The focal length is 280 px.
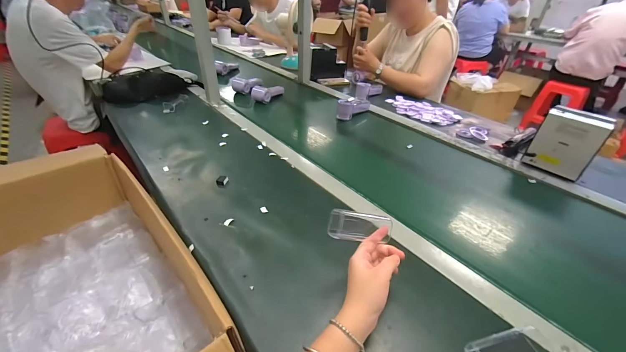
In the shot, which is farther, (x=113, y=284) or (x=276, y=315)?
(x=113, y=284)

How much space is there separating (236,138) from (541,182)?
83.6 centimetres

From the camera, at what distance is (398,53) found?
1347mm

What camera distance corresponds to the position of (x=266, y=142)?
2.647ft

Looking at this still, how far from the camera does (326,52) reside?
1272 millimetres

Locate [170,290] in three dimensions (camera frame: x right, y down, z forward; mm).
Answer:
(-262, 211, 508)

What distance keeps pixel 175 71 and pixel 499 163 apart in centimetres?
124.9

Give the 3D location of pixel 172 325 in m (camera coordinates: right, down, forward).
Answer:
(-0.236, 0.253, 0.465)

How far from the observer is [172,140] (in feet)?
2.76

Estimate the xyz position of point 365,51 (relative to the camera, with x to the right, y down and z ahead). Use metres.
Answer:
(0.240, -0.567, 1.256)

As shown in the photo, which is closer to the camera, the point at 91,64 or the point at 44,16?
the point at 44,16

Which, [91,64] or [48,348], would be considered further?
[91,64]

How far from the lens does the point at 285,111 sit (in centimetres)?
116.4

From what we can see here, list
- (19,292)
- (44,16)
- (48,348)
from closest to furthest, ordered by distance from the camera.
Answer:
(48,348) < (19,292) < (44,16)

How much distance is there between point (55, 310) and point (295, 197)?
46.4 cm

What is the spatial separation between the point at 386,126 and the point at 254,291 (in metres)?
0.71

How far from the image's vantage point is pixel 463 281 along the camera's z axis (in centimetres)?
46.0

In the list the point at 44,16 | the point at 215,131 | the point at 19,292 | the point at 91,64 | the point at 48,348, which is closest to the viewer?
the point at 48,348

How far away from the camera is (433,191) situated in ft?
2.35

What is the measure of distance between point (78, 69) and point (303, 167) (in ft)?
4.17

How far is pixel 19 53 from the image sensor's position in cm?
113.1

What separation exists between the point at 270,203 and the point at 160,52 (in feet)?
7.90

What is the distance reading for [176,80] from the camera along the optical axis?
3.767 feet
